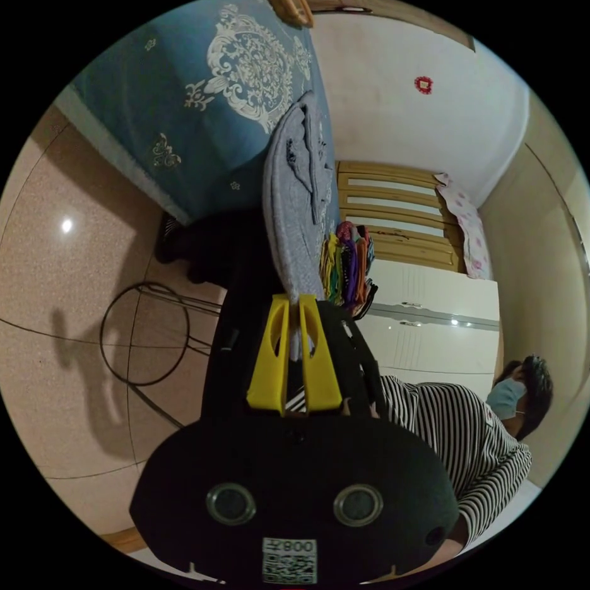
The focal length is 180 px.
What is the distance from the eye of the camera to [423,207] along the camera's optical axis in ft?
7.796

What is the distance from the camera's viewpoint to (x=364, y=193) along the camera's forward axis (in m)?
2.742

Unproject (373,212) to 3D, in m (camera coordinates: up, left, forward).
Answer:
(1.382, -1.298, 2.612)

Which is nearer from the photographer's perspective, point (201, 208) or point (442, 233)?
point (201, 208)

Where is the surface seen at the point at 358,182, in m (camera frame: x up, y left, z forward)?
(2.111, -1.178, 2.830)

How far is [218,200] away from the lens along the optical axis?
1.574 feet

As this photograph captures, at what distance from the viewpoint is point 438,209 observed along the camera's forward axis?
90.06 inches

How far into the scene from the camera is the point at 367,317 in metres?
2.122

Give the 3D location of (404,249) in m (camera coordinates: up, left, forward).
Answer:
(0.683, -1.613, 2.293)

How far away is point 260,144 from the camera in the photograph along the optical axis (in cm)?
33.7

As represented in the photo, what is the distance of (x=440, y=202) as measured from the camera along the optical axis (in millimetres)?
2277

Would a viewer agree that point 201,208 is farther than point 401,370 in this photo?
No

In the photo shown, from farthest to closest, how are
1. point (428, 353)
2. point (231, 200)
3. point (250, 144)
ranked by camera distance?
point (428, 353) > point (231, 200) > point (250, 144)

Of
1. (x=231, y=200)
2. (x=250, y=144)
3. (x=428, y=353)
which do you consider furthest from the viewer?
(x=428, y=353)

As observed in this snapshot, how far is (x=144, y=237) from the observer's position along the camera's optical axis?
2.248 ft

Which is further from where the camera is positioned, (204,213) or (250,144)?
(204,213)

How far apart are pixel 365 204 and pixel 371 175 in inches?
29.96

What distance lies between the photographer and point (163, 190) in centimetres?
44.3

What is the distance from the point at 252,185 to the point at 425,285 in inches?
96.26

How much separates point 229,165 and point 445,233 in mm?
3262

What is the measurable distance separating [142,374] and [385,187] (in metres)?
3.981

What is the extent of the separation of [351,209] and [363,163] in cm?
126.0

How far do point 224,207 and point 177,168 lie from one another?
0.646 feet
